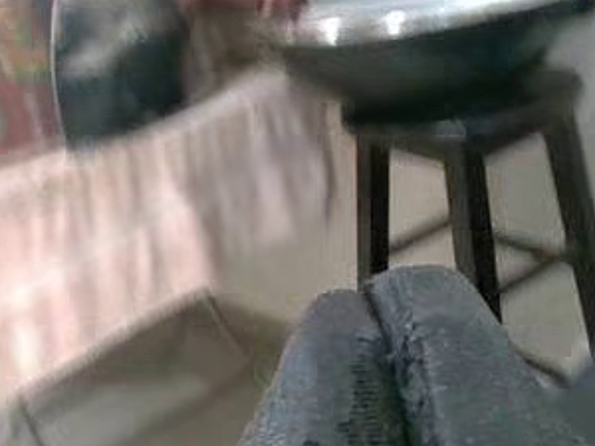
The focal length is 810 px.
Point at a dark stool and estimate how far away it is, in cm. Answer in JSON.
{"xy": [522, 106], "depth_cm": 79.6}
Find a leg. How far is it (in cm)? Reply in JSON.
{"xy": [465, 165], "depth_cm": 79.8}
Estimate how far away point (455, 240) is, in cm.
83.3
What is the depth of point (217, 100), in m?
0.944
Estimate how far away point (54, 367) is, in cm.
85.4
